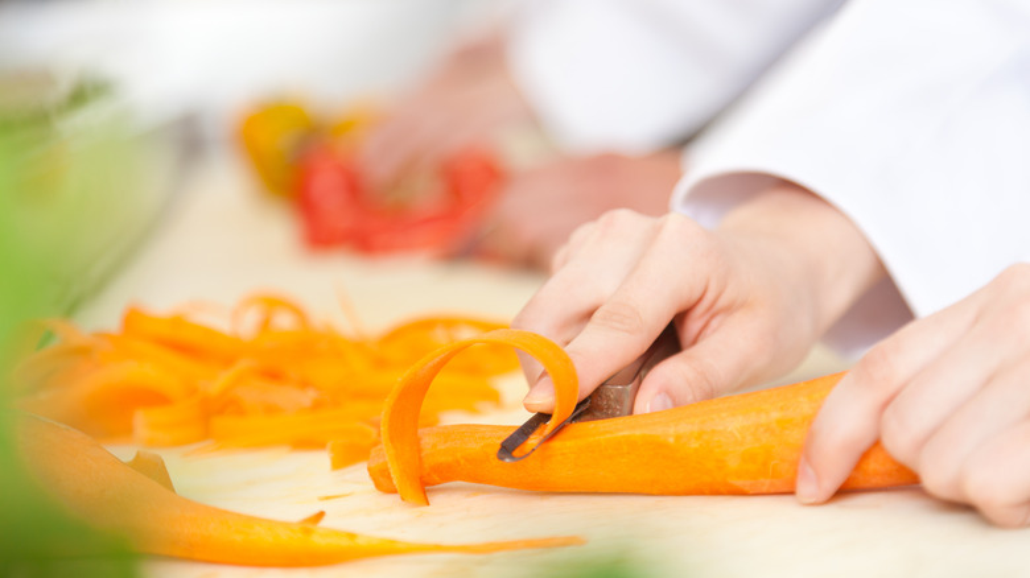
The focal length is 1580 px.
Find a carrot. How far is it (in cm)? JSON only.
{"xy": [196, 521], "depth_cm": 43.0}
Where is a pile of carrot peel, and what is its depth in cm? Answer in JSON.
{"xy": [247, 376], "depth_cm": 56.7}
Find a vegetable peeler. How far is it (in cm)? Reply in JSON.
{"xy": [600, 399], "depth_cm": 46.8}
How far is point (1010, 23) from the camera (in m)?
0.55
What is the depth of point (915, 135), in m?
0.55
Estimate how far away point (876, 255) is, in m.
0.55
